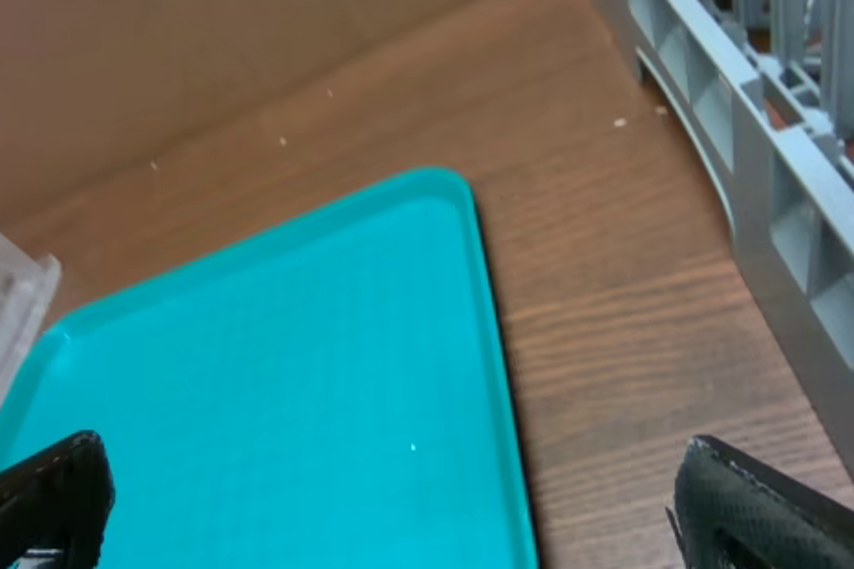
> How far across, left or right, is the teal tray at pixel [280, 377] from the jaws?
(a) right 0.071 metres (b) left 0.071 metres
b
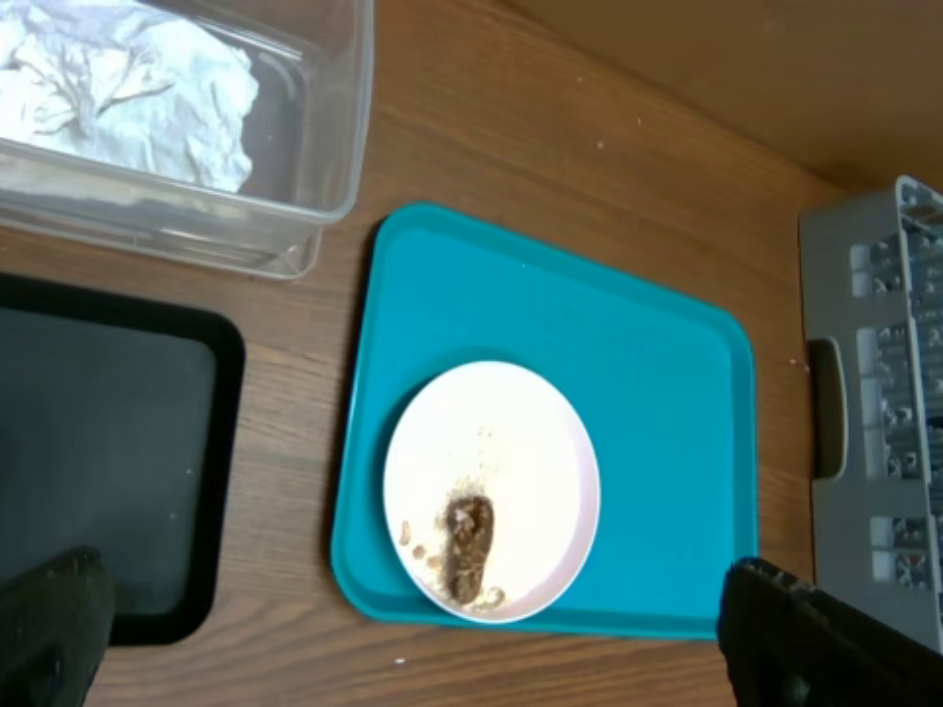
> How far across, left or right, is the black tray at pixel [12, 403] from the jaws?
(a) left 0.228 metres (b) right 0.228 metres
a
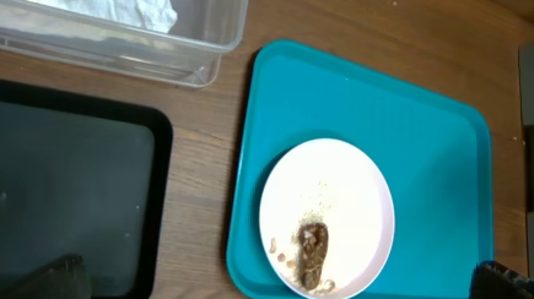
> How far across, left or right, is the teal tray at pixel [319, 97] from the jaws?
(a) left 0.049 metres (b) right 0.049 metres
b
